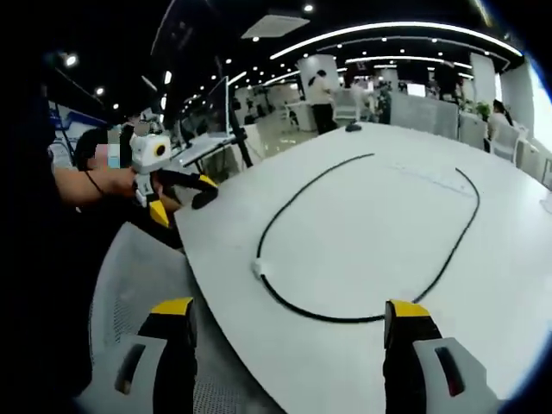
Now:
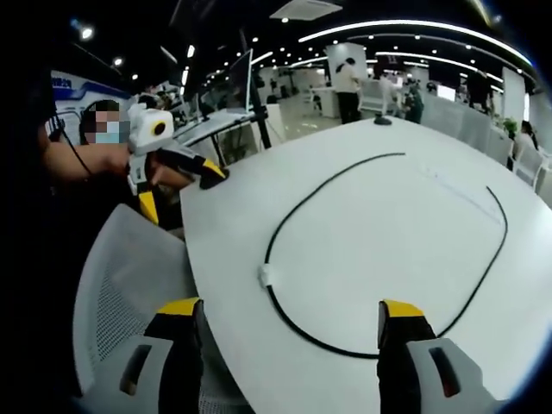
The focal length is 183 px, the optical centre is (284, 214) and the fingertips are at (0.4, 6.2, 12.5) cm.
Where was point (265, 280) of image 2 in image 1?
[258, 271]
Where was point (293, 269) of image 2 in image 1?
[283, 259]
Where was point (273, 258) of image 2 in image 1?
[264, 253]
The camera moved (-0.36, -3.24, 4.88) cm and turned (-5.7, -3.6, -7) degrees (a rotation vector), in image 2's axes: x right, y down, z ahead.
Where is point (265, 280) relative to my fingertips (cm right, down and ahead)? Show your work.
Match in image 1: (258, 271)
Lens distortion: small
With the camera's turn undone = (258, 271) rotated by (5.7, 3.6, 7) degrees = (265, 248)
Disparity in y = 248 − 280 = -32 px
Pixels from centre = 248 − 214 = 34 px
Depth = (focal length × move down − pixels from centre × move ahead) ÷ disparity = (183 × (-3.24) − 34 × 4.88) ÷ (-32) = (-592.92 − 165.92) ÷ (-32) = -758.84 ÷ (-32) = 23.7 cm
Right of the camera ≈ -2.6 cm
Down from the camera ≈ 9.1 cm
From the fingertips = (right, down, depth) − fingertips = (-2.6, 9.1, 23.7) − (0.4, 6.2, 12.5) = (-3.0, 2.9, 11.2) cm
Between the fingers? no
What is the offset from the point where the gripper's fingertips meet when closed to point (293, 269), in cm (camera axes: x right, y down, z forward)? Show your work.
Match in image 1: (283, 259)
Lens distortion: small
With the camera's turn undone = (283, 259) rotated by (5.7, 3.6, 7) degrees = (290, 240)
Disparity in y = 240 − 269 = -29 px
Pixels from centre = 240 − 214 = 26 px
Depth = (focal length × move down − pixels from centre × move ahead) ÷ disparity = (183 × (-3.24) − 26 × 4.88) ÷ (-29) = (-592.92 − 126.88) ÷ (-29) = -719.8 ÷ (-29) = 24.8 cm
Right of the camera ≈ 1.3 cm
Down from the camera ≈ 7.8 cm
From the fingertips = (right, down, depth) − fingertips = (1.3, 7.8, 24.8) − (0.4, 6.2, 12.5) = (0.9, 1.6, 12.3) cm
Between the fingers? no
